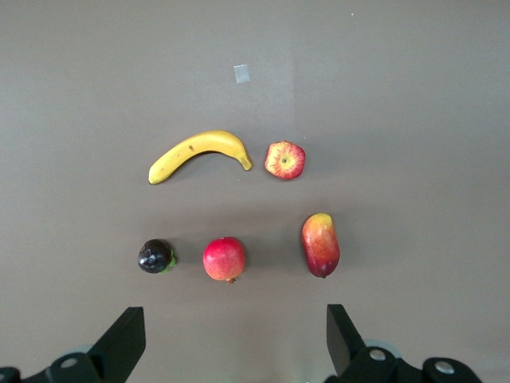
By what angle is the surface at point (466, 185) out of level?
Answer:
0 degrees
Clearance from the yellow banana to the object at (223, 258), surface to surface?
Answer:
12 centimeters
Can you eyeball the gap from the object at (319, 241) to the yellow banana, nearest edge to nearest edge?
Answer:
14 centimeters
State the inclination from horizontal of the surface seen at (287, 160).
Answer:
6 degrees
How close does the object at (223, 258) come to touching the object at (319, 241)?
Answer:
11 centimeters
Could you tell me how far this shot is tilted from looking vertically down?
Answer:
11 degrees
